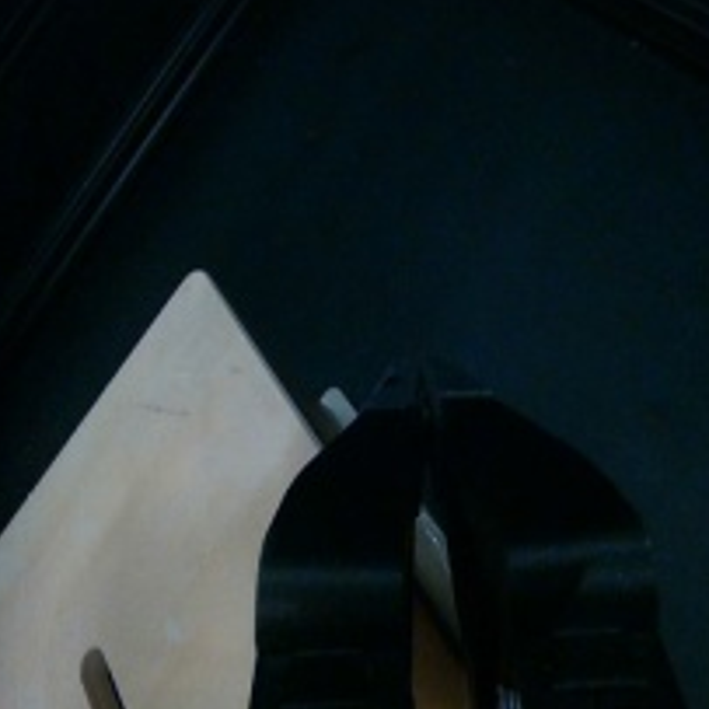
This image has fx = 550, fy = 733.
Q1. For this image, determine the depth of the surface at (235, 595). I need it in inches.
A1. Roughly 5 in from the viewpoint.

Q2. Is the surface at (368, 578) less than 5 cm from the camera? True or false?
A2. False

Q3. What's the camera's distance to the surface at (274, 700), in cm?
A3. It's 7 cm away.

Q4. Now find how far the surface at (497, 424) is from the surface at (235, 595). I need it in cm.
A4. My estimate is 8 cm.

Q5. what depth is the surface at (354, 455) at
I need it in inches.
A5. Roughly 4 in from the viewpoint.

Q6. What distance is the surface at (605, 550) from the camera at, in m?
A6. It's about 0.07 m away.

